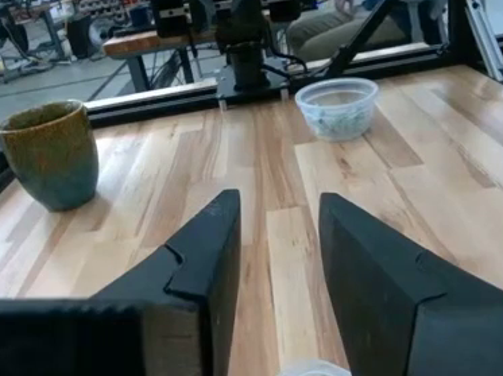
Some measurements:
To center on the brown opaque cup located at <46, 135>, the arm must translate left.
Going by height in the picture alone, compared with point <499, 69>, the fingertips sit lower.
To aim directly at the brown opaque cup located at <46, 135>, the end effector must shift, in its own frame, down.
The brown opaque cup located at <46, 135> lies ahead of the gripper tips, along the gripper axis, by 35.2 centimeters.
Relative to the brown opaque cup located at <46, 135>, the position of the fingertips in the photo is lower.
